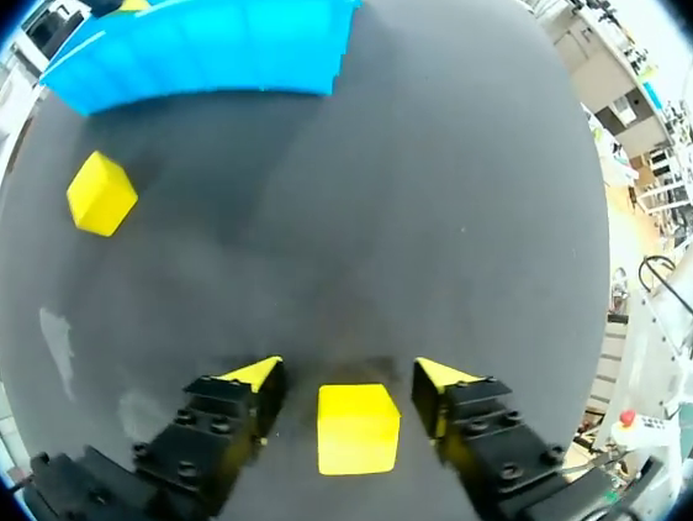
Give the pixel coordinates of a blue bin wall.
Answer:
[213, 43]

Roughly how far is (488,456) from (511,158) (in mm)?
165

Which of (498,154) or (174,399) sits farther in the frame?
(498,154)

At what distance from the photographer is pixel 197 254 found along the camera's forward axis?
0.363ft

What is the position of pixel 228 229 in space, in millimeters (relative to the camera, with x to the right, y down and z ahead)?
(-56, -15, 114)

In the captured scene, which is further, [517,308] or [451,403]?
[517,308]

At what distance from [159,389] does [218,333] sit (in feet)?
0.178

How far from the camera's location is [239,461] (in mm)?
55

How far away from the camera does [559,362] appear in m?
0.126

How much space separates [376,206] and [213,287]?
8.6 centimetres

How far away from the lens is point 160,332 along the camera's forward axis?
104 mm

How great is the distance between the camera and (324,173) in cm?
12.1

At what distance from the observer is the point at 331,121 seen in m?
0.125

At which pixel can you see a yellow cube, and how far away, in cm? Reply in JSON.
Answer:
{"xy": [359, 427], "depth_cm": 8.0}

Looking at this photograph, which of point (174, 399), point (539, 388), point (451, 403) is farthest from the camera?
point (539, 388)

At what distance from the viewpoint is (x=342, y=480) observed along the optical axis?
10.5 cm

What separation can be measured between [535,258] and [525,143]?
0.277 ft

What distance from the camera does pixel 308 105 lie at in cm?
12.5

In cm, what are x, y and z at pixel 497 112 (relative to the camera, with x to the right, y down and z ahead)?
(10.7, -10.6, 14.0)
